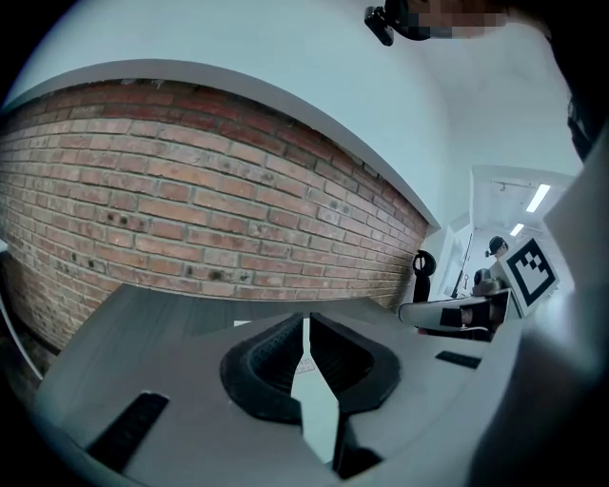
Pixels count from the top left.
range to the spot at column 408, row 204 (cm) = 86.9
depth reading for the spot at column 207, row 325 (cm) = 32.4
camera-nearest of the spot at column 339, row 176 and the spot at column 247, row 155 = spot at column 247, row 155
the spot at column 255, row 278 depth (cm) = 49.8
measured depth of the spot at column 382, row 321 (cm) = 59.1
